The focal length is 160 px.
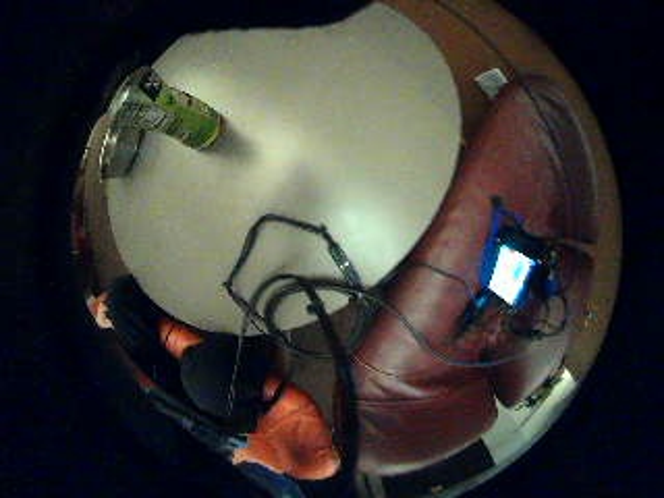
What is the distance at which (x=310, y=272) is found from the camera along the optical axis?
0.221m

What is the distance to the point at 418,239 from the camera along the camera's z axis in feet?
0.740

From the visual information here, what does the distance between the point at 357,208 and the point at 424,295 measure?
15.4 centimetres

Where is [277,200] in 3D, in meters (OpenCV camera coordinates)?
(-0.081, -0.053, 0.200)

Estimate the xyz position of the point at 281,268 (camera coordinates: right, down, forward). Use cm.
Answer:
(-8.1, 4.2, 21.7)

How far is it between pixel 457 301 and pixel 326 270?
0.652 ft

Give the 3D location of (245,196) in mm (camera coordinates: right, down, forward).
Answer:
(-127, -61, 195)

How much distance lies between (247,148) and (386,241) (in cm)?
24.1

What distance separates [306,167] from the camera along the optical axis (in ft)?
0.635

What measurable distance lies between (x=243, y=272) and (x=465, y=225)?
0.337 meters

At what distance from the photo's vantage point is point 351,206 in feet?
0.681

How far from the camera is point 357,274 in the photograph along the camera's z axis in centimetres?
21.6

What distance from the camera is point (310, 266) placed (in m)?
0.220

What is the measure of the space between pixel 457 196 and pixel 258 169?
294 millimetres

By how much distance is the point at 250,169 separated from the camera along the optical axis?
189 mm

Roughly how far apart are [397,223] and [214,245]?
27.5cm

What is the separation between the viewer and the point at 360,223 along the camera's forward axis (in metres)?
0.212

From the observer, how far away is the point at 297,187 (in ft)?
0.651
